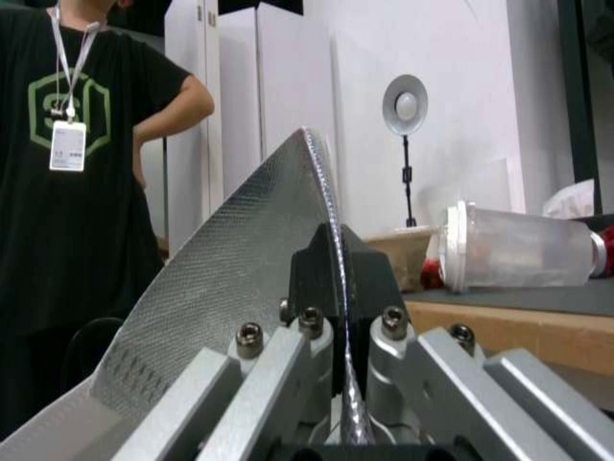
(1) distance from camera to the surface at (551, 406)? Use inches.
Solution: 2.5 in
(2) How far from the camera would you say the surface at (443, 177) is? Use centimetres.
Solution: 106.6 cm
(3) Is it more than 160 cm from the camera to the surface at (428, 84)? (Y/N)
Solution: N
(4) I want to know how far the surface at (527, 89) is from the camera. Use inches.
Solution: 34.2 in
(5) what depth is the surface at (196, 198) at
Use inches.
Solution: 49.0 in
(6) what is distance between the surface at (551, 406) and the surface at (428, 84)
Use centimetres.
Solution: 120.3 cm
